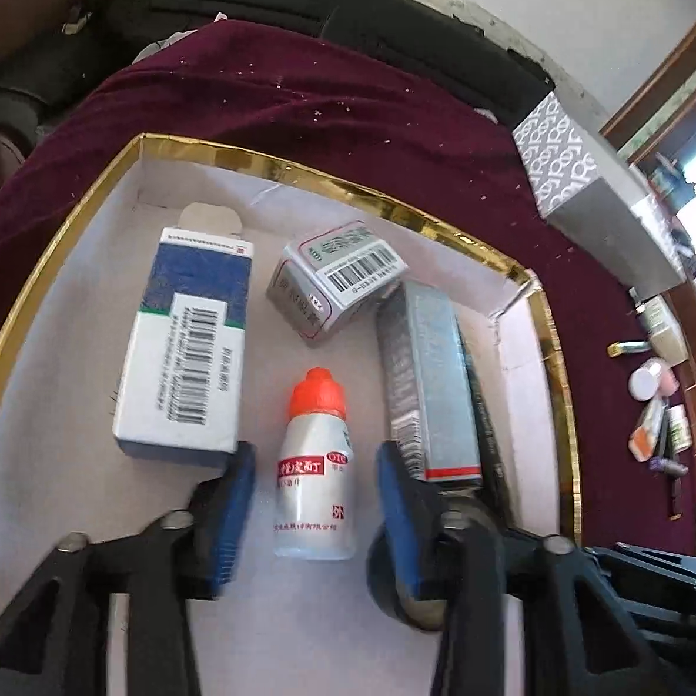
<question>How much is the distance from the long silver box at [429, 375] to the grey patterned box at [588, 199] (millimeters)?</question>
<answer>325 millimeters</answer>
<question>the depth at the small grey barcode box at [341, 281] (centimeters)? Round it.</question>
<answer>13 centimeters</answer>
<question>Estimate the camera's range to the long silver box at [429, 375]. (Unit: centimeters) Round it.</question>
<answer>13 centimeters</answer>
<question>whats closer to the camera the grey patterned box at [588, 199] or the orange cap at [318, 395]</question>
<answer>the orange cap</answer>
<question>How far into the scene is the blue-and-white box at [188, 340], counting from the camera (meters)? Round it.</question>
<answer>0.10 meters</answer>
